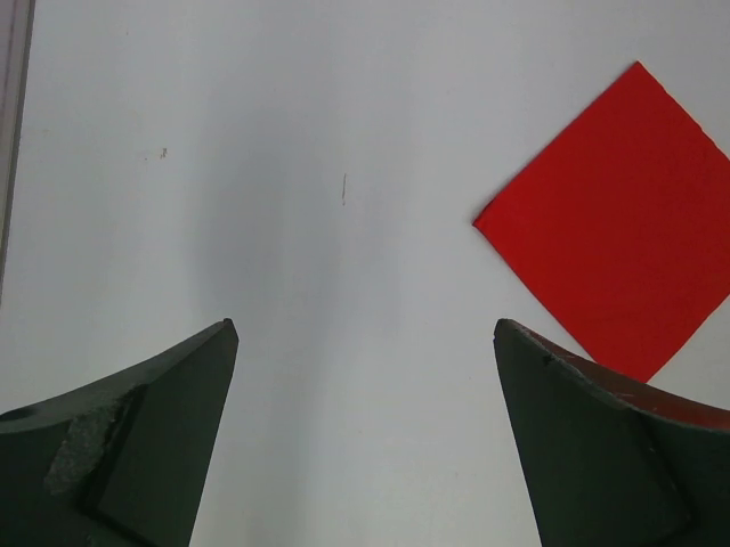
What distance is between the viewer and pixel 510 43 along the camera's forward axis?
362 millimetres

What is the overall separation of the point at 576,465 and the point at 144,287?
0.324 metres

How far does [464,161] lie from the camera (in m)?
0.358

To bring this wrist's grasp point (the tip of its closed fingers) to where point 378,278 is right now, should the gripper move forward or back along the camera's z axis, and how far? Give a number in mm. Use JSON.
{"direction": "forward", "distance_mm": 201}

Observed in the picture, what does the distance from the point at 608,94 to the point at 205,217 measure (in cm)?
34.2

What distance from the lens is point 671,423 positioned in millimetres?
65

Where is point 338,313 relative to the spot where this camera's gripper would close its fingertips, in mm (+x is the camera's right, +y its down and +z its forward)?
(-22, 11, 198)

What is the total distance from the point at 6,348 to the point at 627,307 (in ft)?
1.594

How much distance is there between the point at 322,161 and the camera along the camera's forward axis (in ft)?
1.141

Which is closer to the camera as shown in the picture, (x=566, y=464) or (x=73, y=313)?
(x=566, y=464)

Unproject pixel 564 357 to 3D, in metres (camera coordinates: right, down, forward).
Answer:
(0.047, 0.019, 0.108)

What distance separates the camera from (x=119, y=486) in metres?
0.080

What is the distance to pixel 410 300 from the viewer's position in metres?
0.353

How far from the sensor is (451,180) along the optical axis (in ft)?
1.171

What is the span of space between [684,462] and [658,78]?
1.379 feet

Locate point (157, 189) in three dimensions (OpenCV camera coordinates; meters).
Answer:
(-0.160, -0.066, 0.336)

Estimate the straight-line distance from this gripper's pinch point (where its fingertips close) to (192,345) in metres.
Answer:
0.055

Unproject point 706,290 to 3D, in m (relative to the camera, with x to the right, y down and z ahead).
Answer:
(0.287, 0.011, 0.374)

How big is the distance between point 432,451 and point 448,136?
0.829 ft

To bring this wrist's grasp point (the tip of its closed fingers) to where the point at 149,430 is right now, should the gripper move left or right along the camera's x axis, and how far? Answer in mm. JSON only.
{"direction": "left", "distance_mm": 43}

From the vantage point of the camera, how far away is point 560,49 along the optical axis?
0.366 metres

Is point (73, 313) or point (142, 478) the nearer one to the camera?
point (142, 478)

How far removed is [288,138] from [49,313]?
0.222 meters

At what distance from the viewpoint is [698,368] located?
0.375 metres

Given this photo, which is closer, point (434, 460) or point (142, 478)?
point (142, 478)
